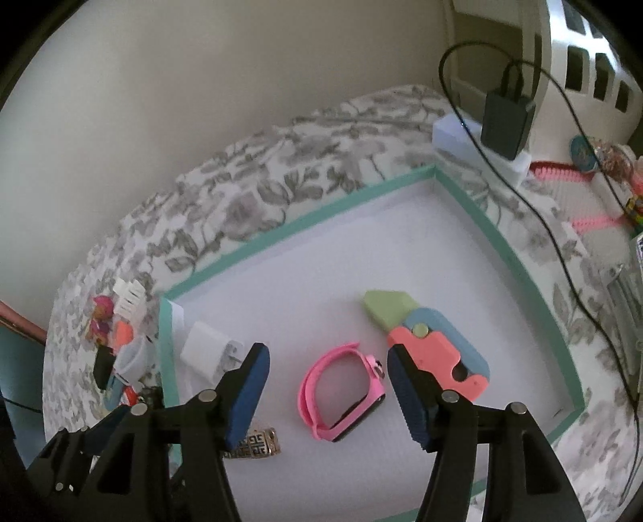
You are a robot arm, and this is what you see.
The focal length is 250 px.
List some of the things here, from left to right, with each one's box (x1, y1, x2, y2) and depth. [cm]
- white tray: [160, 168, 584, 522], 19.9 cm
- white power adapter: [180, 322, 243, 385], 17.0 cm
- patterned metal lighter: [223, 428, 281, 459], 14.0 cm
- pink wristband watch: [298, 343, 385, 442], 14.6 cm
- colorful plastic toy: [363, 290, 490, 401], 13.5 cm
- white power strip: [432, 113, 532, 188], 21.0 cm

